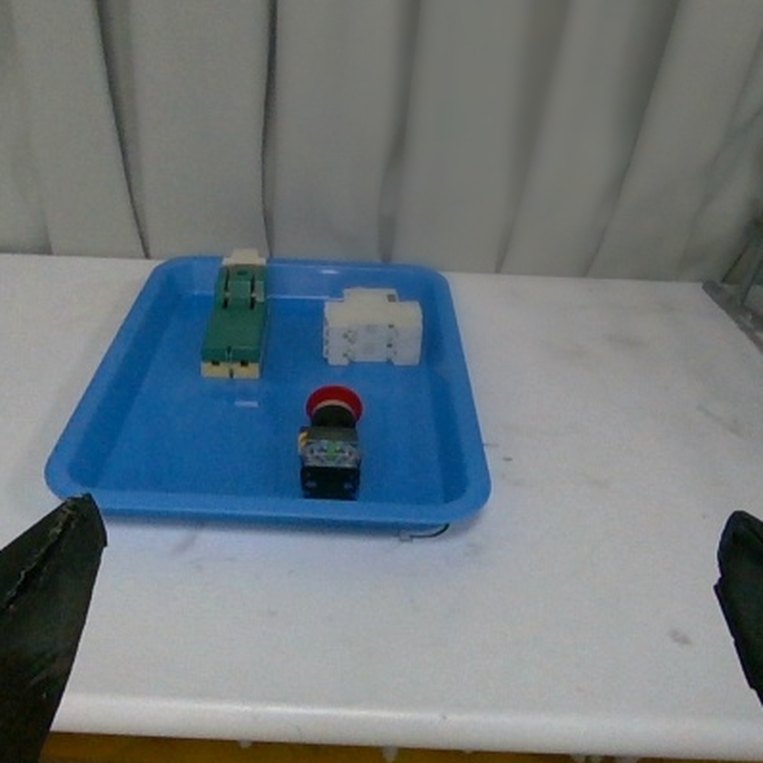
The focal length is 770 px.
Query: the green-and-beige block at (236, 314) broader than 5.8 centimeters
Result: no
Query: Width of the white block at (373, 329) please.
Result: 7.5 centimeters
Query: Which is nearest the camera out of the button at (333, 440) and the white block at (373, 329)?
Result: the button
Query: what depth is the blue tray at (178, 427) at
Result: 53.5 centimeters
